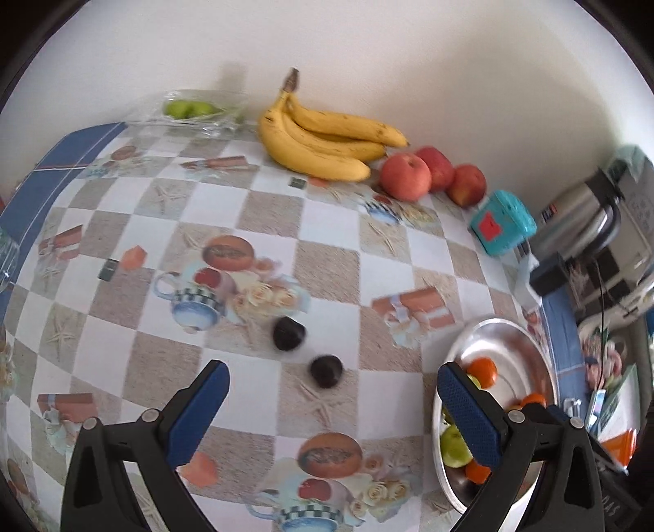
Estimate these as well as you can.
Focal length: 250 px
If I'm looking through this camera, how far away is point column 178, row 108 in millimeters? Digits only.
284
Tell me the distance from the viewpoint to point column 333, row 102. Give it in millimeters. Digits only.
334
What's the distance from my viewpoint to point column 170, row 355 in millimeters? Digits only.
169
Camera-to-point column 438, row 142 range in millimeters? Digits only.
379
Has point column 164, row 368 got more than 80 millimetres of space between it and the camera? Return a boolean.
True
If I'm looking through this camera, how far away is point column 292, row 418 in millimeters? Digits only.
175
How far is point column 243, row 123 from me, looking through this camera in millimeters? Digits only.
337
Point column 164, row 368 is how far from point column 243, row 123 in millimeters? Digits only.
382
